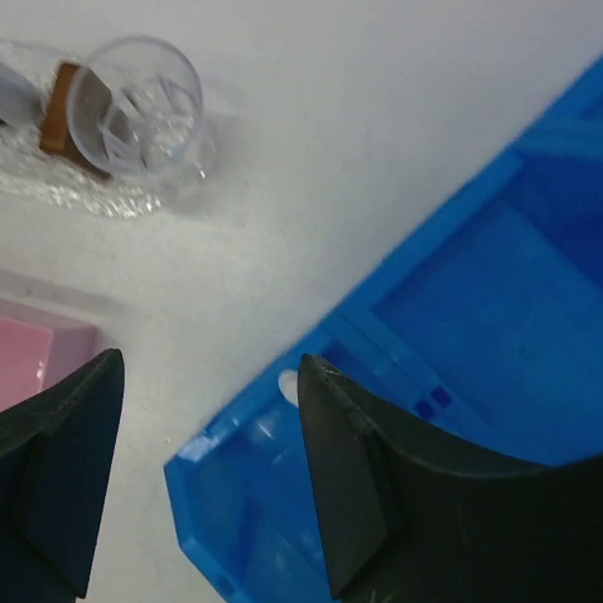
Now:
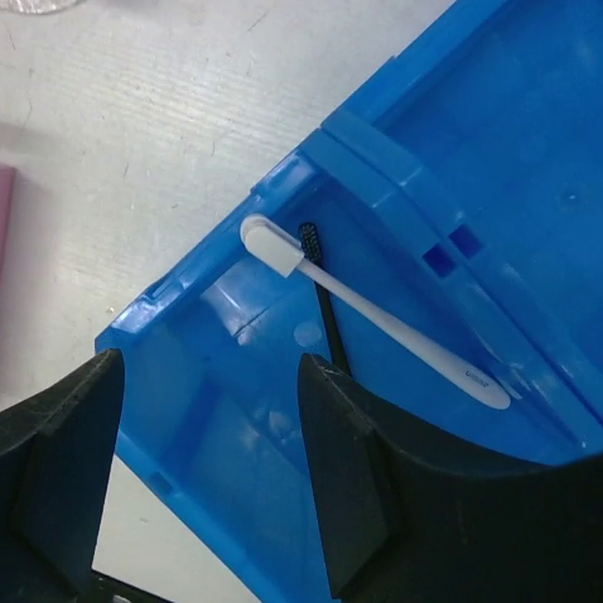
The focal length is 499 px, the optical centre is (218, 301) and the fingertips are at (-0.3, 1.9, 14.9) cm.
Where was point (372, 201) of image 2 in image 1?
[373, 367]
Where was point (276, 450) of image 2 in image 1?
[307, 564]
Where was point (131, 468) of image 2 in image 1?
[202, 572]
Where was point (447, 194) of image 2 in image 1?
[425, 365]
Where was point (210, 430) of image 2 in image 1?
[256, 544]
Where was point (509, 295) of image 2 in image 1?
[478, 433]
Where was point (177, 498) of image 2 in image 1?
[236, 597]
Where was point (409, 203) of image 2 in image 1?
[399, 371]
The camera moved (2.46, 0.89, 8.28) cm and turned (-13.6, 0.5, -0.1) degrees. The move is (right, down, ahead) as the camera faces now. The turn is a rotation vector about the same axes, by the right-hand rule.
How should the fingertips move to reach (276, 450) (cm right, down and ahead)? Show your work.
In image 1: (307, 564)
Lens distortion: small, but there's too little parallax to triangulate reliably
Depth ≈ 30.0 cm
Right of the camera ≈ 3.6 cm
Down from the camera ≈ 9.1 cm
From the fingertips = (right, down, depth) - fingertips = (3.6, 9.1, 30.0) - (-0.3, 1.9, 14.9) = (3.9, 7.2, 15.1) cm
Is that point where the fingertips would close? no
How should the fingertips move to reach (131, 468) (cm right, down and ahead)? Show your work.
In image 1: (202, 572)
Lens distortion: small
Without the rotation = (202, 572) rotated by (13.6, -0.5, 0.1) degrees = (199, 434)
Disparity in x = 199 - 131 = 68 px
Pixels from centre = 199 - 218 = -19 px
Depth = (focal length * move right - pixels from centre * move ahead) / disparity = (499 * 2.46 - (-19) * 8.28) / 68 = (1227.54 - (-157.32)) / 68 = 1384.86 / 68 = 20.4 cm
Right of the camera = (x - centre x) * depth / focal length = (131 - 218) * 20.4 / 499 = -3.6 cm
Down from the camera = (y - centre y) * depth / focal length = (468 - 301) * 20.4 / 499 = 6.8 cm
From the fingertips = (right, down, depth) - fingertips = (-3.6, 6.8, 20.4) - (-0.3, 1.9, 14.9) = (-3.3, 4.9, 5.5) cm
Is that point where the fingertips would close? no
